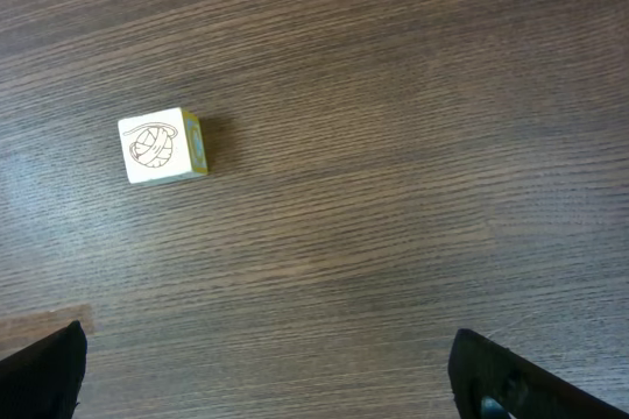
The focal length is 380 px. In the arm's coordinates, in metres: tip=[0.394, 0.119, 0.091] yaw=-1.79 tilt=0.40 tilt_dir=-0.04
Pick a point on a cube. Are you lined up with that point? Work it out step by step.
Cube: pixel (161, 134)
Where the gripper would land: (283, 269)
Error right in the picture ≈ -0.054 m
Error up in the picture ≈ 0.065 m
Picture right, in the arm's axes = (cos(yaw), sin(yaw)) = (cos(-1.79), sin(-1.79)) = (-0.217, -0.976)
Picture up, in the arm's axes = (-sin(yaw), cos(yaw)) = (0.976, -0.217)
Move = error right × picture right + error up × picture up = -0.054 × (-0.217, -0.976) + 0.065 × (0.976, -0.217) = (0.075, 0.039) m
Goal = tip + move = (0.394, 0.119) + (0.075, 0.039) = (0.469, 0.158) m
Distance to move = √(0.075² + 0.039²) = 0.085 m
Lined up (within 0.02 m)? 0.085 ≥ 0.02, so no
